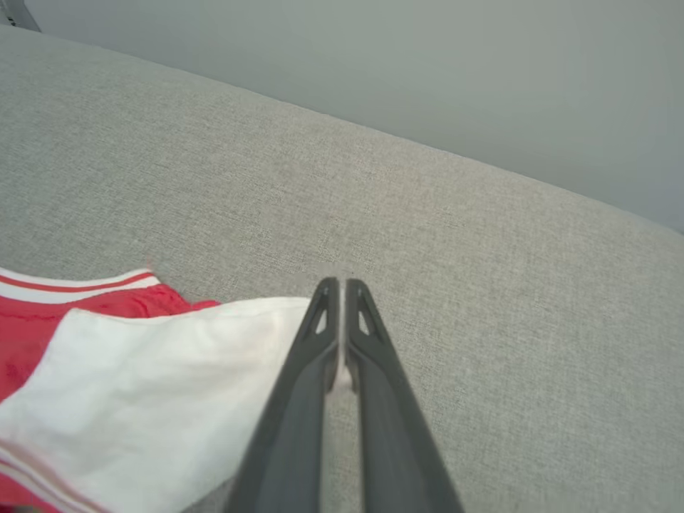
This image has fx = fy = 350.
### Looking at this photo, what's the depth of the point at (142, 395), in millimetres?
114 millimetres

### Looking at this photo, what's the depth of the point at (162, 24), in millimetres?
501 millimetres

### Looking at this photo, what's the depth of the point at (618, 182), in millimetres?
445 millimetres

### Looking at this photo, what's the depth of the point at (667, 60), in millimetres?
319 millimetres

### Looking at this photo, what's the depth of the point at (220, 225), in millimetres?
229 millimetres

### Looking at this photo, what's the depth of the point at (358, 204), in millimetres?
257 millimetres

